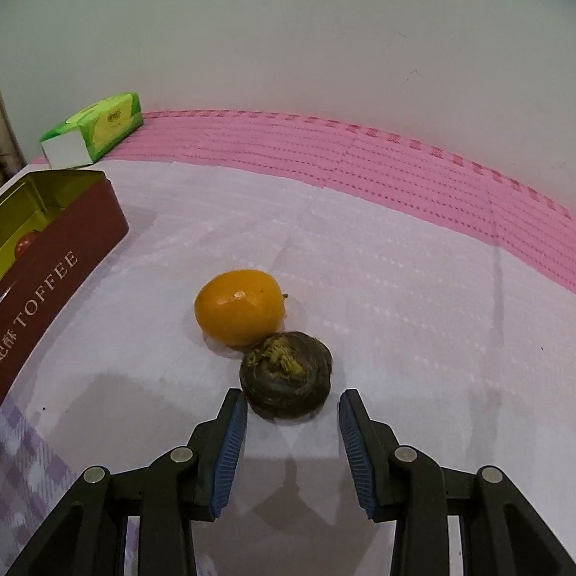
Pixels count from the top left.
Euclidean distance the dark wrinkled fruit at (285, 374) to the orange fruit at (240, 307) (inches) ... 1.3
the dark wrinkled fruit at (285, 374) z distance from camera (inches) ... 4.4
